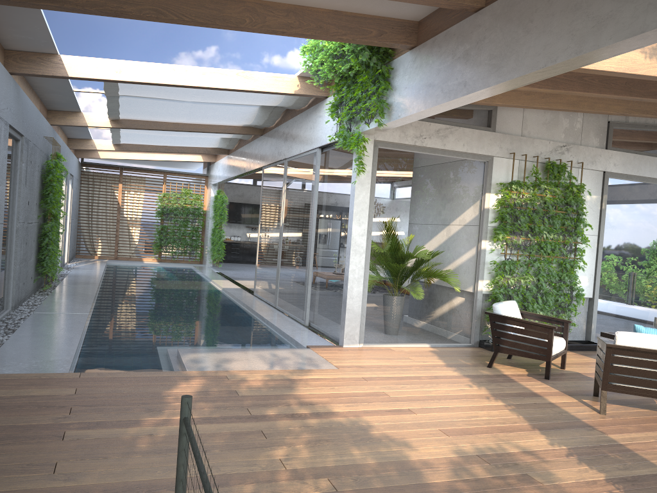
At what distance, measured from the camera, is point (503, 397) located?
5428 mm

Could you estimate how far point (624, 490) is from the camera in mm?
3498

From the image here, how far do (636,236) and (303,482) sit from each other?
7.59 metres

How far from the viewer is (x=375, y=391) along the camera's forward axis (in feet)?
17.3

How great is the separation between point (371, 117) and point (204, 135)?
7364 millimetres

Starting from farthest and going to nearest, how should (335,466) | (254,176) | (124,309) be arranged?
(254,176) > (124,309) > (335,466)

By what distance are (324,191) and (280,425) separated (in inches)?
191

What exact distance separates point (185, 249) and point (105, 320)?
1135 cm

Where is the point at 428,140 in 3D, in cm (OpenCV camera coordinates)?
(132, -139, 747)

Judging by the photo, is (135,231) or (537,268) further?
(135,231)

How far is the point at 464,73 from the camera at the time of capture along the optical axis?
495 cm

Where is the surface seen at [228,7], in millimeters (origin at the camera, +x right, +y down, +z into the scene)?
(-918, -2185, 5201)

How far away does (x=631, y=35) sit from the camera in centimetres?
332

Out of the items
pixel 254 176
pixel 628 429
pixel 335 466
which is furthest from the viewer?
pixel 254 176

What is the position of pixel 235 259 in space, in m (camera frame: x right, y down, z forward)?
(-3.49, 0.47, 21.40)

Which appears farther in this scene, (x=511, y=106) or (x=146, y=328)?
(x=146, y=328)

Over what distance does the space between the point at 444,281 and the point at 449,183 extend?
1321 mm

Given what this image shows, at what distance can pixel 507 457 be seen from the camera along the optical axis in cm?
390

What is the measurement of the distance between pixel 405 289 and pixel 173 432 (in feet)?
13.9

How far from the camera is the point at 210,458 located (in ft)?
11.6

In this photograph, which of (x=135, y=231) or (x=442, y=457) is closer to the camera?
(x=442, y=457)

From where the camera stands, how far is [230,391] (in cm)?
494

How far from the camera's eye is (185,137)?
14318mm
